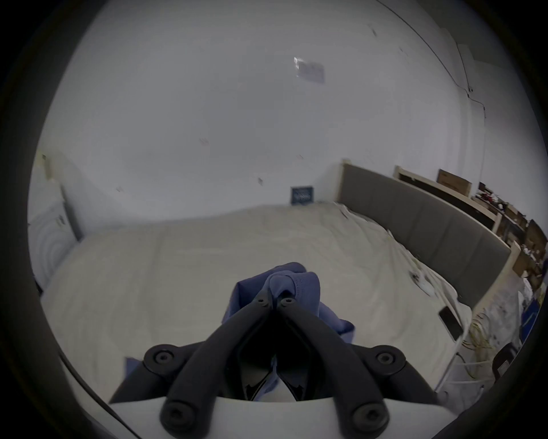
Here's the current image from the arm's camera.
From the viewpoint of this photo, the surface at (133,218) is 84.7 centimetres away.
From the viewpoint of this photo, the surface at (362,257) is 59.0 centimetres away.
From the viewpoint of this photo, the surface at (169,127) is 70.9 centimetres away.
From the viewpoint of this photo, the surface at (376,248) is 63.1 centimetres away.
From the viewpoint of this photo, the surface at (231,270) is 54.9 centimetres away.
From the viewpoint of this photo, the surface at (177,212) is 94.4 centimetres away.
